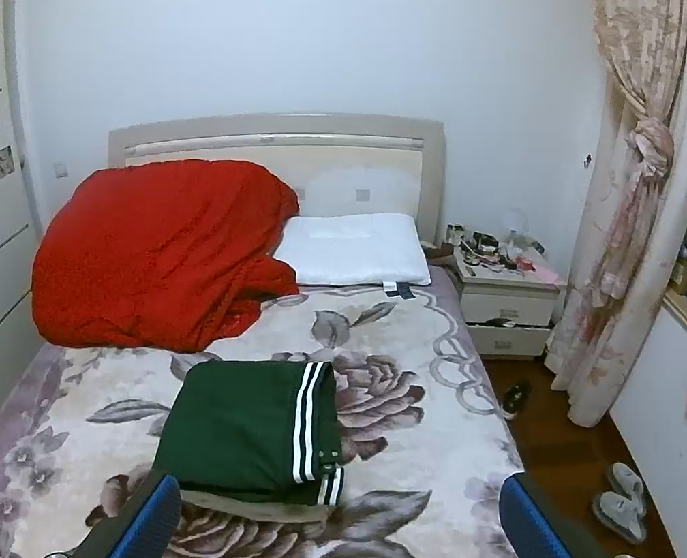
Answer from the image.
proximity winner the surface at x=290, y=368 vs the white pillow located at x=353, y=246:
the surface at x=290, y=368
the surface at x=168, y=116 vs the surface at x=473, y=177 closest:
the surface at x=168, y=116
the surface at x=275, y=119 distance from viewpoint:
159 centimetres
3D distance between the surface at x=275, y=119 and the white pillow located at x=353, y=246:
61 centimetres
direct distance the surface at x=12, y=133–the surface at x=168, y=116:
75 centimetres
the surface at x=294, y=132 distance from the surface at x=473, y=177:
83 centimetres
